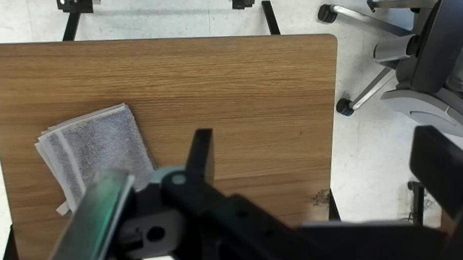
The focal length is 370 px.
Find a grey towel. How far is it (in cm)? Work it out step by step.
Position in the image: (93, 143)
Endpoints: (52, 172), (142, 141)
Size in pixels = √((142 - 52)² + (172 - 141)²) = 95 px
Real size ≈ 16.7 cm
Depth = focal length × real size / size in pixels = 370 × 16.7 / 95 = 65.0 cm
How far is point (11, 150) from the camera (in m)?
0.653
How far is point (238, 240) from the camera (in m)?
0.082
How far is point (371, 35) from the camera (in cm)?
139.7
